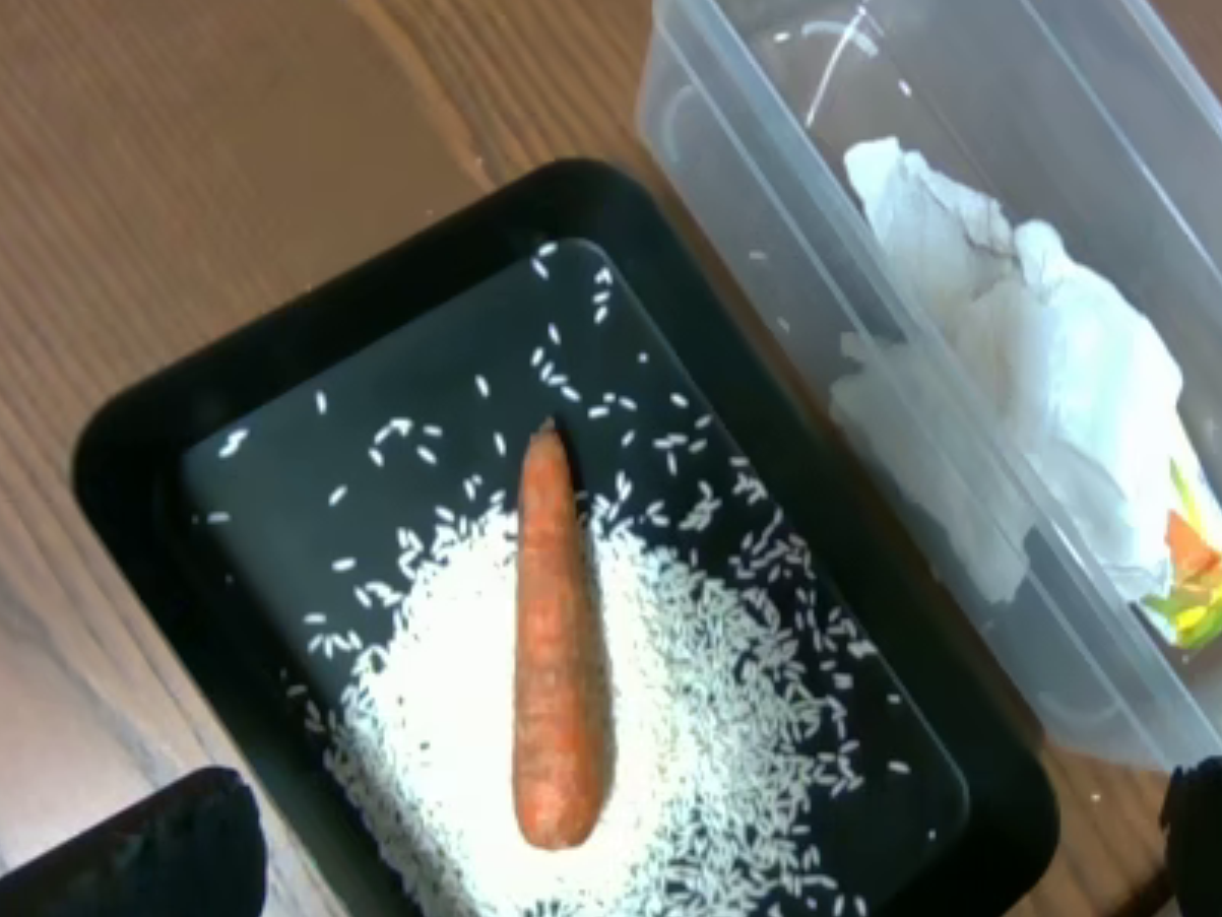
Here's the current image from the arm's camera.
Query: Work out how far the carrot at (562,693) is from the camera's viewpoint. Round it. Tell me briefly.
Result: 29cm.
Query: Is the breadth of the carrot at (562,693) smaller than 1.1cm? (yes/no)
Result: no
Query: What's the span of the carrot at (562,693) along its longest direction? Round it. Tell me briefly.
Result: Probably 12cm.
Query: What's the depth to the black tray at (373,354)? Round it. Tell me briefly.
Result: 32cm, roughly.
